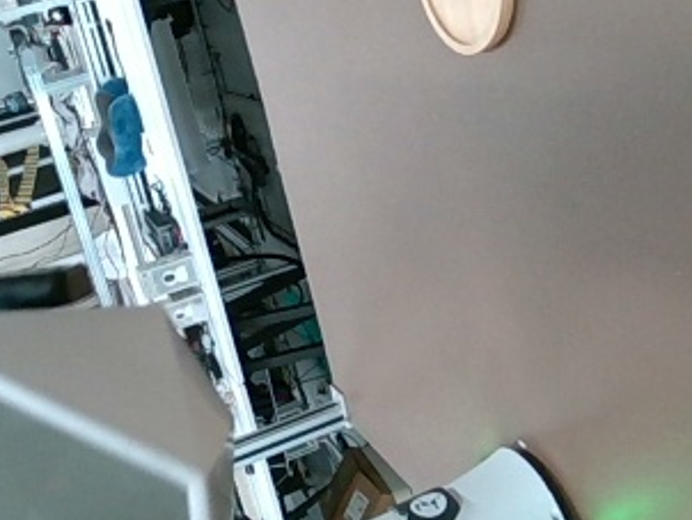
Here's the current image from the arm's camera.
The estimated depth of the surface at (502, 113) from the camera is 79.2cm.
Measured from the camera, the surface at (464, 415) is 111.3cm away.
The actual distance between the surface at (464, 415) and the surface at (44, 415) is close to 99.4cm.
